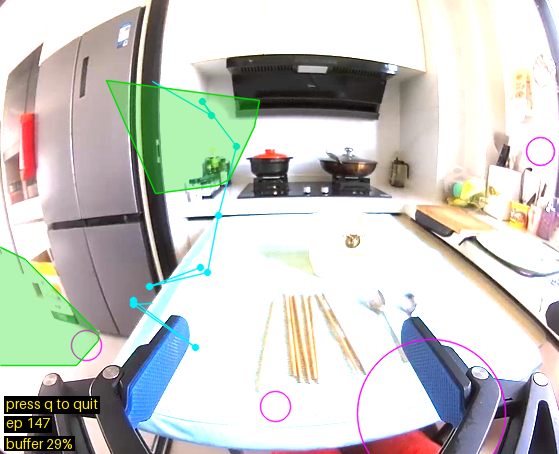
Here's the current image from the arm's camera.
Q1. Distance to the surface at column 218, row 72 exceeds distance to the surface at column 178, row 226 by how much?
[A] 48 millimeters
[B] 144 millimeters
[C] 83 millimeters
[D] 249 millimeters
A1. D

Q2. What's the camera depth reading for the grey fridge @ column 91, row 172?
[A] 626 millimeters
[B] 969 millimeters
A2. B

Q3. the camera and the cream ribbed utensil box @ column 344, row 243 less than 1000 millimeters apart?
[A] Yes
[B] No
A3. A

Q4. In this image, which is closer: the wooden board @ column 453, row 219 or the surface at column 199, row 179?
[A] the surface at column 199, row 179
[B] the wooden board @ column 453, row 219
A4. B

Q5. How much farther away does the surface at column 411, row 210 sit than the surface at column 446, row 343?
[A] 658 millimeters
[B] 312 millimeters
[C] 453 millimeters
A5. A

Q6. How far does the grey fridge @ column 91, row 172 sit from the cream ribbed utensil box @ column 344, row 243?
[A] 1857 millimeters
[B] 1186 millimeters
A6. B

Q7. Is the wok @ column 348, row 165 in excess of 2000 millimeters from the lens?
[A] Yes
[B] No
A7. B

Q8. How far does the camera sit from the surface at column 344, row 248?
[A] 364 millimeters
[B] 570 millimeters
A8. B

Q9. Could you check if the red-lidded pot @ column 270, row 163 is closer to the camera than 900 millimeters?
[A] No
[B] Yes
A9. A

